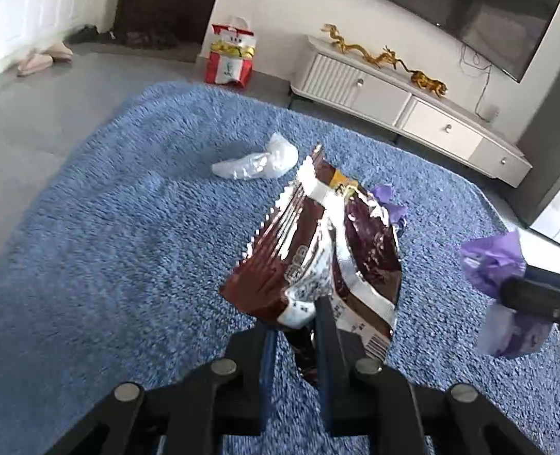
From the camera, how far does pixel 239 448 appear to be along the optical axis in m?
0.141

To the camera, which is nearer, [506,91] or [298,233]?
[298,233]

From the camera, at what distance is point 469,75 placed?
5.398ft

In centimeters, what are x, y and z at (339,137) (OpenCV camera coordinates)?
(8.5, -13.1, 44.1)

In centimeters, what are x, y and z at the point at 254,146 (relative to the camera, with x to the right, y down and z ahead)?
(-3.0, -9.2, 35.6)

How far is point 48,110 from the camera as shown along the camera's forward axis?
42.27 inches

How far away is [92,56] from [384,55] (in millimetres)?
1825

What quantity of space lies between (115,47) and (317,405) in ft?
7.820

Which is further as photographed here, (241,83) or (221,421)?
(241,83)

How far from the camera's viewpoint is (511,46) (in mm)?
1406

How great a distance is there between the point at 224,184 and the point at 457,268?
26.9 centimetres

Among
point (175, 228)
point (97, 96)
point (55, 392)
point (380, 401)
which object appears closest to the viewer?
point (380, 401)

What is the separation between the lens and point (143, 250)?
21.4cm

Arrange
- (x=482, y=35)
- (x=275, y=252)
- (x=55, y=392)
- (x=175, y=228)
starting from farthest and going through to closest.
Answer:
(x=482, y=35)
(x=175, y=228)
(x=55, y=392)
(x=275, y=252)

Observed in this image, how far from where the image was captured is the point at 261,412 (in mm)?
65

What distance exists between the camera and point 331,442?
156mm

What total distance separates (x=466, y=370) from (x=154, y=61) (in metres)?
2.138

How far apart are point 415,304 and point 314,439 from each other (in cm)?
15.7

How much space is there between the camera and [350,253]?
4.68 inches

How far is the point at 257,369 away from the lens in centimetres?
7.8

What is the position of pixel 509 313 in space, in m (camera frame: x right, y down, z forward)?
(0.130, 0.050, 0.141)

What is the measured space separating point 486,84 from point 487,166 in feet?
1.888
